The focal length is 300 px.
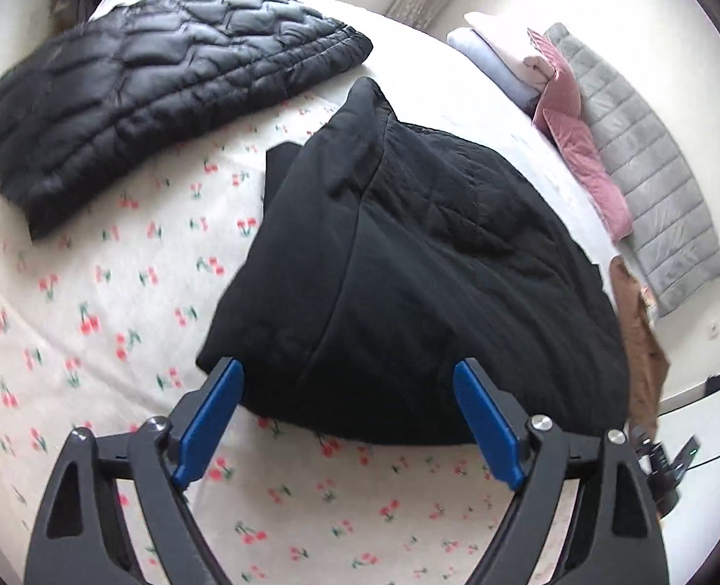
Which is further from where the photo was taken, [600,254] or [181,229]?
[600,254]

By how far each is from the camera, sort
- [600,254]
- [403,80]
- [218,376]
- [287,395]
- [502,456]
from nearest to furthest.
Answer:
[502,456]
[218,376]
[287,395]
[403,80]
[600,254]

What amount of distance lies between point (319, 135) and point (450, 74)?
89.1cm

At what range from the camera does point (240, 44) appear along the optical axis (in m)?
0.229

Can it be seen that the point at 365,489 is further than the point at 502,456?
Yes

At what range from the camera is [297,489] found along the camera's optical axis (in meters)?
0.141

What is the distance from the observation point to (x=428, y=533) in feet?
0.543

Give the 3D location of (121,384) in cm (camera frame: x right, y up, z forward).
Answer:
(-12.2, -4.9, 11.4)

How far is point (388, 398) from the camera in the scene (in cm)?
14.5

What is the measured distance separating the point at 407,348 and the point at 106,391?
0.529 ft

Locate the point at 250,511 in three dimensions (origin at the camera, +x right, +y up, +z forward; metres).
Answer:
(-0.057, -0.119, 0.123)

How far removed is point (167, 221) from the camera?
166mm

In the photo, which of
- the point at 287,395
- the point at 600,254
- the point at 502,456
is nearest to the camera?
the point at 502,456

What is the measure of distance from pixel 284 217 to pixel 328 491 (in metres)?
0.161

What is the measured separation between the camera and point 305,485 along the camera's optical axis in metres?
0.144

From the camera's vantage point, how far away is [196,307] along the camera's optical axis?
156 millimetres

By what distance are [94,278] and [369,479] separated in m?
0.207

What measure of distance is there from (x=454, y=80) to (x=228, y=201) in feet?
3.017

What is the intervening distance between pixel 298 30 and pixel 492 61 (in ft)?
4.175

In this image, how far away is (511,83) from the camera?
101.6cm

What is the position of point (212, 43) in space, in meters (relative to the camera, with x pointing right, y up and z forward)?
(-0.148, 0.253, 0.199)

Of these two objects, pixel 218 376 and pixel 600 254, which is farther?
pixel 600 254

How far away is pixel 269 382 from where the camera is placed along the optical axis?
127mm
